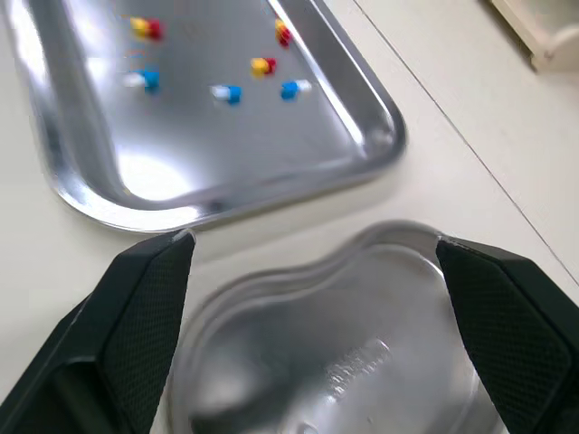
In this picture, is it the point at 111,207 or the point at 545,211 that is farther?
the point at 545,211

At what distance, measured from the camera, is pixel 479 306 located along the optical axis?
0.081 metres

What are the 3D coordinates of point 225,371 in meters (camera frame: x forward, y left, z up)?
(0.158, 0.029, -0.068)

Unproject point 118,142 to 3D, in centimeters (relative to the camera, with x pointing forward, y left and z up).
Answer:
(19.6, 9.5, 4.3)

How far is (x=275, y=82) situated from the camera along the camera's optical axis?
25.4 cm

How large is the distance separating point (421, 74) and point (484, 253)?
11.01 inches

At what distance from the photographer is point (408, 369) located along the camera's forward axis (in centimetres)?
18.7

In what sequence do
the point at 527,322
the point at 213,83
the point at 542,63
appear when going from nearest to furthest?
the point at 527,322 → the point at 213,83 → the point at 542,63

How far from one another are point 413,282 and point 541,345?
5.73 inches

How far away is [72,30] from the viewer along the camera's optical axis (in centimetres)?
22.2

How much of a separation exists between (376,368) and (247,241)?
0.094 m

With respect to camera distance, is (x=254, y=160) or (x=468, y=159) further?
(x=468, y=159)

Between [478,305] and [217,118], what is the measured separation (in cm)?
18.7

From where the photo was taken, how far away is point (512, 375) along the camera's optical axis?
0.070m

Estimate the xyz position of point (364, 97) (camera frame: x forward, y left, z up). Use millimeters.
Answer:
(250, -53, 87)

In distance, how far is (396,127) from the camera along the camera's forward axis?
0.755 feet

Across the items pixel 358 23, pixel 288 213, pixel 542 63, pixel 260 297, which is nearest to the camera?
pixel 260 297

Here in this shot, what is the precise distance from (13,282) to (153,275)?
0.121 m

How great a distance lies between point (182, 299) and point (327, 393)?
0.108m

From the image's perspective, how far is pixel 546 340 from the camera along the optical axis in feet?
0.200

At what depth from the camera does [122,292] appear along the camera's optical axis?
0.065 meters

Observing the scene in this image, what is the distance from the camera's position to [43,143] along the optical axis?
0.524 feet

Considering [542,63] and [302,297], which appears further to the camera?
[542,63]
